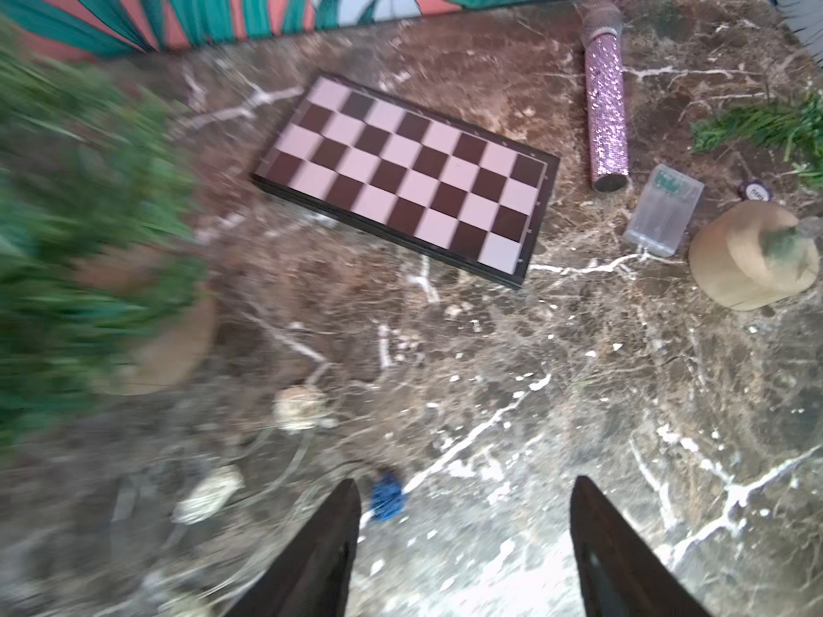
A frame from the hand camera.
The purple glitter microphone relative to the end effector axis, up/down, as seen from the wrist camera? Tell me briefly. Should be 2.6 centimeters up.
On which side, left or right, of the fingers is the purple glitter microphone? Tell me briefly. Right, no doubt.
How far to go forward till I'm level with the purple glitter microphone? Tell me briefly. The purple glitter microphone is 32.6 centimeters ahead.
